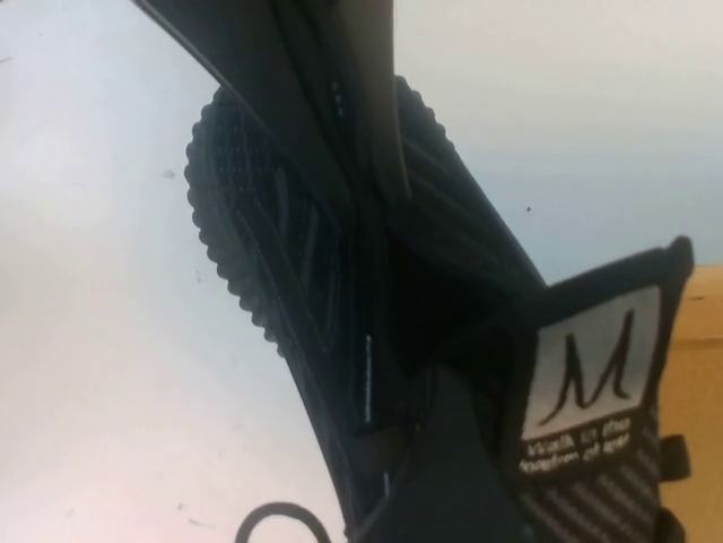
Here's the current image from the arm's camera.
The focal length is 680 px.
Input: At what distance from the camera does the white tongue label at [589, 379] appear?
A: 0.06 m B: 0.13 m
Output: B
Input: Of the point at [314, 491] and the ridged sole at [282, 261], which one is farther from the camera?
A: the point at [314, 491] B: the ridged sole at [282, 261]
Output: A
Input: Report the depth value at the point at [23, 222].
A: 0.12 m B: 0.06 m C: 0.44 m D: 0.23 m
Output: C
Input: how far the point at [315, 300] from the white tongue label at [589, 379]
A: 0.08 m B: 0.02 m C: 0.14 m D: 0.04 m
Output: A
Input: Is the point at [542, 420] in excess of 0.062 m from the lens?
A: No B: Yes
Output: B
Input: Quick check: how far is the ridged sole at [282, 261] from the point at [36, 166]?
A: 0.47 m B: 0.34 m
Output: B
Input: depth of the point at [651, 449]
A: 0.03 m B: 0.07 m C: 0.15 m
Output: C
